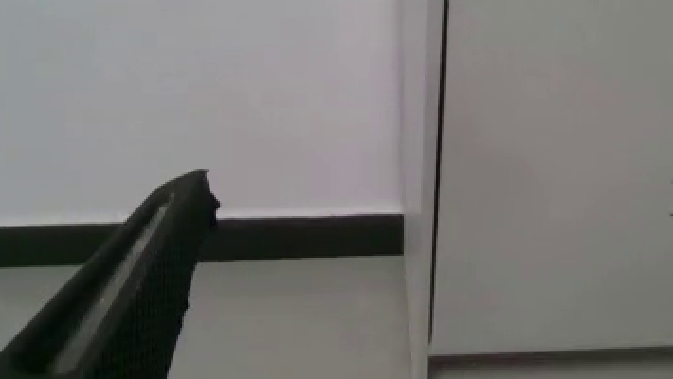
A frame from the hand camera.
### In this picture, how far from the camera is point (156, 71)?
66.0 cm.

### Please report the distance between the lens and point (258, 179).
73.8 cm.

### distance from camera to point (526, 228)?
44.4 cm.

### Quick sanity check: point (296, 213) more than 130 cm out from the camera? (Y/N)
N.

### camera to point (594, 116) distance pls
38.3 cm.

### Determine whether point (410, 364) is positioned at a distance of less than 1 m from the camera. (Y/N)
Y.

